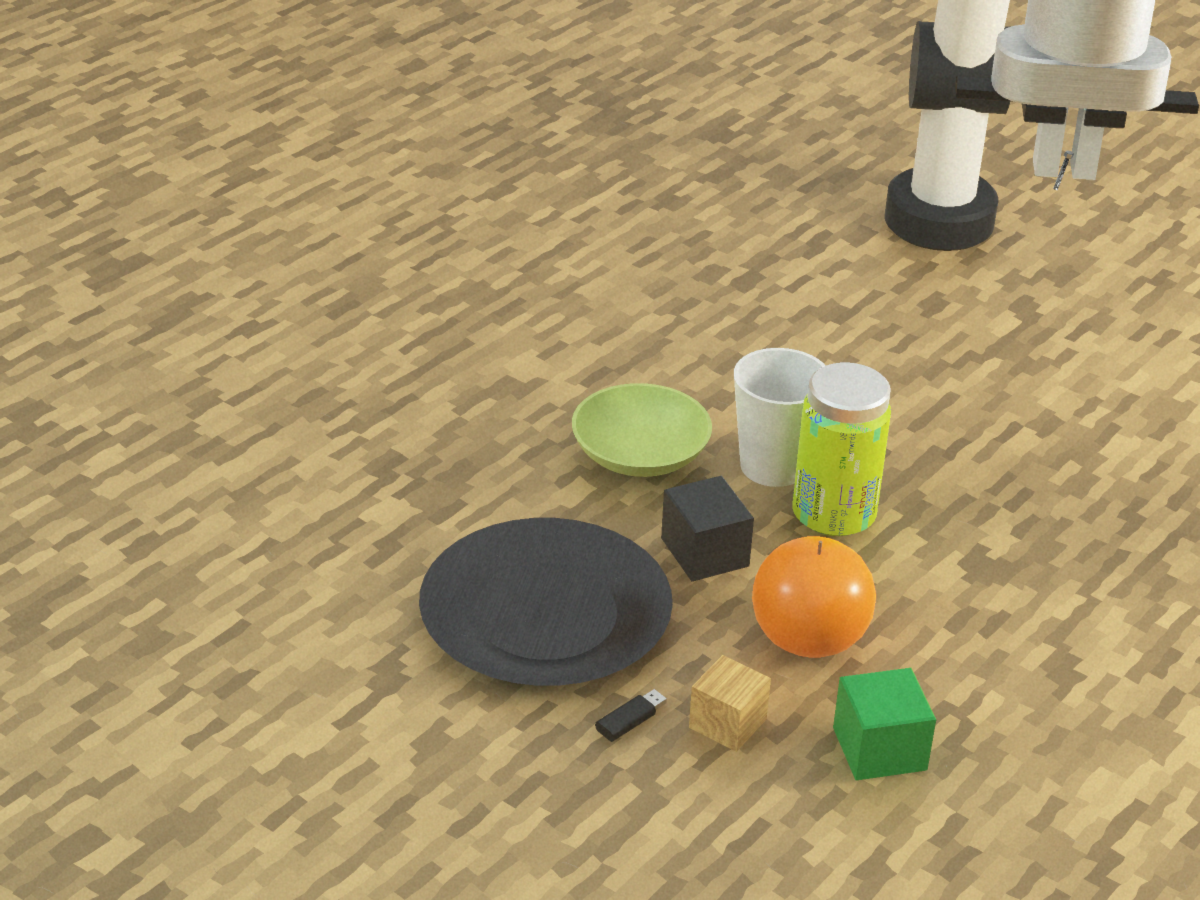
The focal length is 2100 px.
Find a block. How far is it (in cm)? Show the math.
Location: (707, 528)
Opposite edges: (696, 482), (719, 574)
Size in the image = √((719 - 696)² + (574 - 482)²) = 95 px
Physical size ≈ 6.6 cm
Depth = focal length × physical size / size in the image = 2100 × 6.6 / 95 = 145.9 cm
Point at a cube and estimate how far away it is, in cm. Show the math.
Location: (729, 703)
Opposite edges: (711, 738), (747, 667)
Size in the image = √((747 - 711)² + (738 - 667)²) = 80 px
Physical size ≈ 5.1 cm
Depth = focal length × physical size / size in the image = 2100 × 5.1 / 80 = 133.9 cm
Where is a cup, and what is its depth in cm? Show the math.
Location: (771, 412)
Opposite edges: (750, 478), (784, 348)
Size in the image = √((784 - 750)² + (478 - 348)²) = 134 px
Physical size ≈ 10.0 cm
Depth = focal length × physical size / size in the image = 2100 × 10.0 / 134 = 156.7 cm
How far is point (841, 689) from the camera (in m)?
1.33
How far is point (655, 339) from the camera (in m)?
1.71
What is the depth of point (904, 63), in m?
2.12
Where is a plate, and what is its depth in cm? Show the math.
Location: (545, 601)
Opposite edges: (419, 602), (672, 602)
Size in the image = 672 - 419 = 253 px
Physical size ≈ 17.2 cm
Depth = focal length × physical size / size in the image = 2100 × 17.2 / 253 = 142.8 cm
